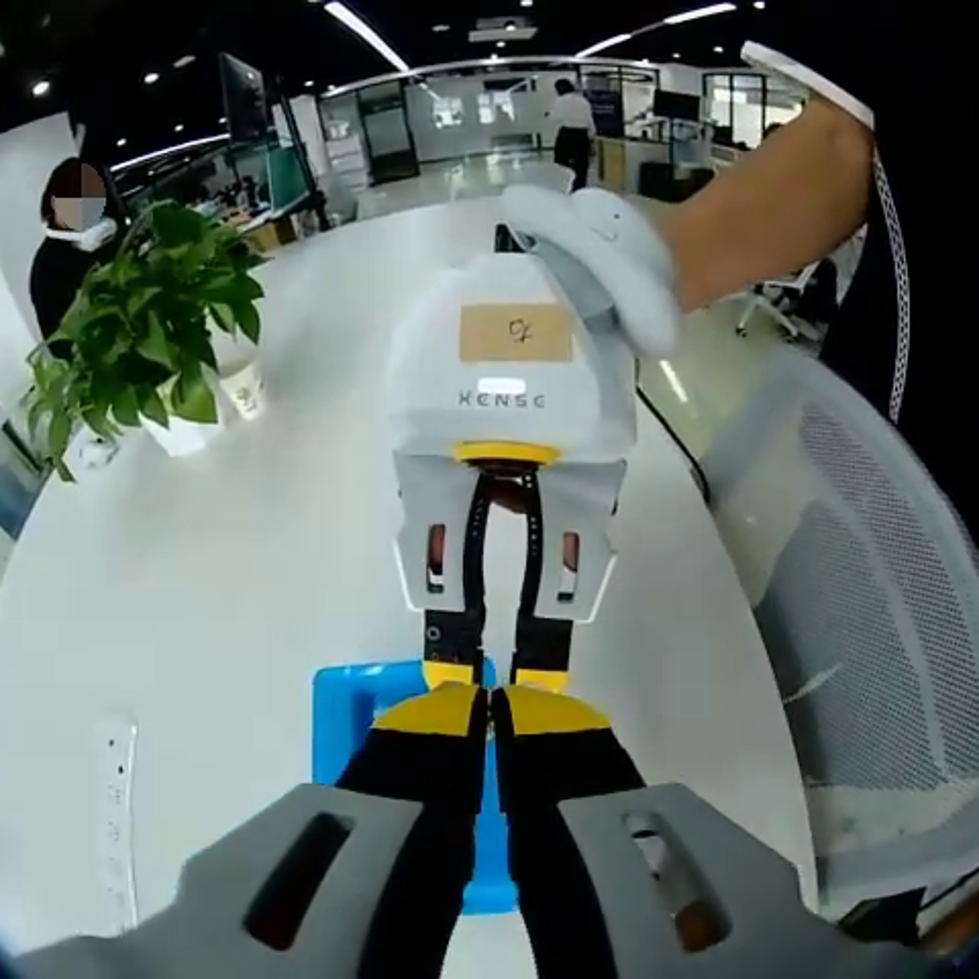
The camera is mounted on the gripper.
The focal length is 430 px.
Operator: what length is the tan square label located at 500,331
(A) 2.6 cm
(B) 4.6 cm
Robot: A
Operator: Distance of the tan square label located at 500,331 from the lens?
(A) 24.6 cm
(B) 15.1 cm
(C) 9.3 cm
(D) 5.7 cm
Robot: C
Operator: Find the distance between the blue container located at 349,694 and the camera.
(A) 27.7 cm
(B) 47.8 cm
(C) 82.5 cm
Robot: A
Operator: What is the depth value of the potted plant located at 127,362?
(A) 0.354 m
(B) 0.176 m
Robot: A
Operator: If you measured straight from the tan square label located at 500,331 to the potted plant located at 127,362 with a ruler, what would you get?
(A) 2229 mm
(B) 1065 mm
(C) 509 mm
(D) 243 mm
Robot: C
